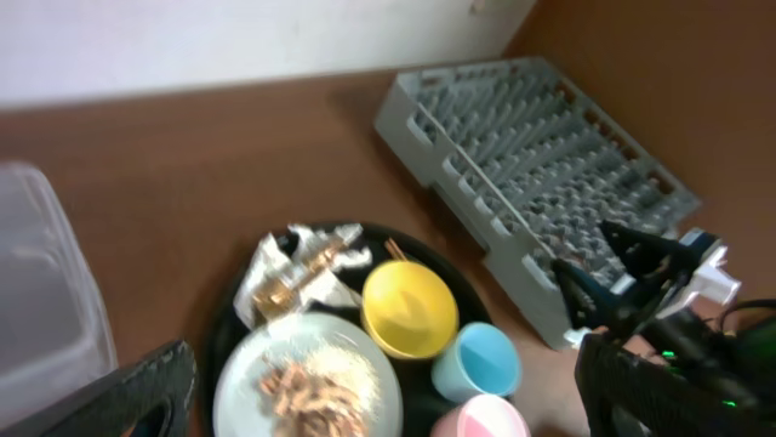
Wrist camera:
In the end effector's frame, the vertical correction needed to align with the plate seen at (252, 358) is 23.0 cm down.
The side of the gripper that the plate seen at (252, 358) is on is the left.
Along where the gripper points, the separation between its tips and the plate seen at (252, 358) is 22.5 cm.
